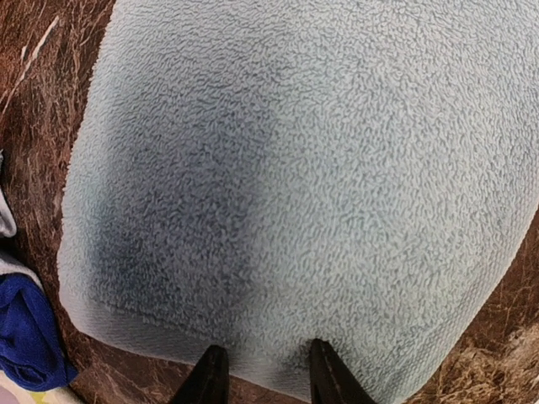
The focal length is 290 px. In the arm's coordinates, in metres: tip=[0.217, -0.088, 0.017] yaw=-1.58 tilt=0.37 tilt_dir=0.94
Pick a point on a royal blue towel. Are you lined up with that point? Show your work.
Royal blue towel: at (32, 361)
Spot straight below the gripper: (272, 350)
Gap right in the picture ≈ -0.154 m
Gap up in the picture ≈ -0.053 m
Picture right, in the arm's axes = (cos(yaw), sin(yaw)) = (cos(-1.58), sin(-1.58)) = (-0.009, -1.000)
Picture up, in the arm's axes = (-sin(yaw), cos(yaw)) = (1.000, -0.009)
Move = gap right × picture right + gap up × picture up = -0.154 × (-0.009, -1.000) + (-0.053) × (1.000, -0.009) = (-0.052, 0.154) m
Target = tip + move = (0.217, -0.088) + (-0.052, 0.154) = (0.165, 0.066) m
Length of the move = √((-0.052)² + 0.154²) = 0.163 m
Lined up (within 0.02 m)? 0.163 ≥ 0.02, so no
